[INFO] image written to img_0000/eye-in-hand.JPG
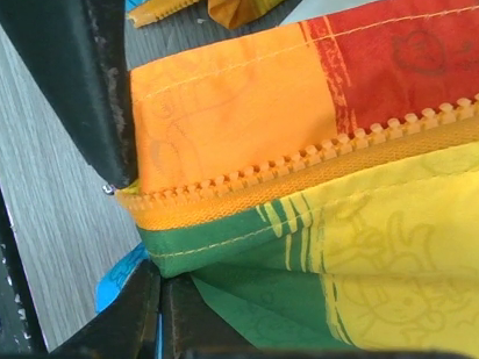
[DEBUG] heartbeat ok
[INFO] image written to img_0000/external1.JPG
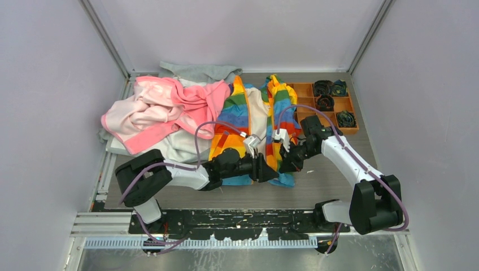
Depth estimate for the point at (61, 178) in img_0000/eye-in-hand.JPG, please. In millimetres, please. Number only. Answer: 246
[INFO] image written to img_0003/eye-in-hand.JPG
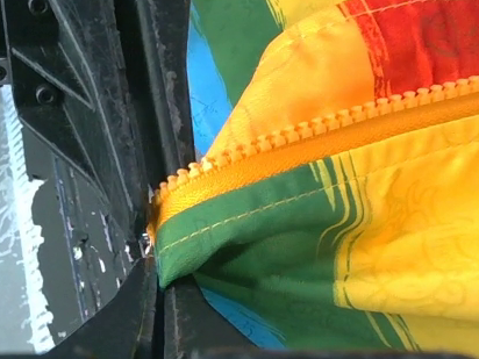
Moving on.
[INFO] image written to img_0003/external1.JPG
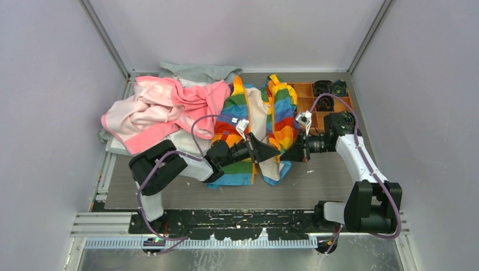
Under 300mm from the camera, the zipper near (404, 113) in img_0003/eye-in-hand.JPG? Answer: Yes
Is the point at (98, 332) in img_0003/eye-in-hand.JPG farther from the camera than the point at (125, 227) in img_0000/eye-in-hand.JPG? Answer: No
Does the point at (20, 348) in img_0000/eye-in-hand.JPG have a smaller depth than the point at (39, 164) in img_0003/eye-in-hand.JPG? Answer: Yes
